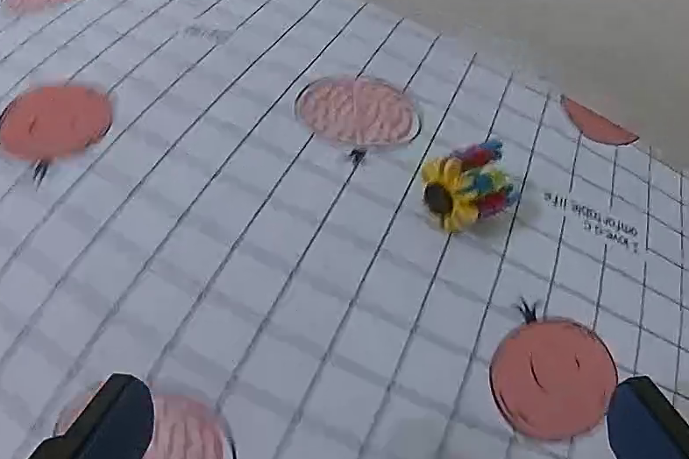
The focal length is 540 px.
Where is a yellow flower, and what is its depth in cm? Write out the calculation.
Location: (465, 187)
Edge pixels: (424, 204), (507, 170)
Size in the image = √((507 - 424)² + (204 - 170)²) = 90 px
Real size ≈ 4.3 cm
Distance from the camera = focal length × real size / size in the image = 540 × 4.3 / 90 = 25.8 cm
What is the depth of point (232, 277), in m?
0.227
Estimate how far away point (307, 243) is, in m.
0.246
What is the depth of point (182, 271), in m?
0.223
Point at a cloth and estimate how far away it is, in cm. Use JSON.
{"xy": [223, 291], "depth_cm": 22.2}
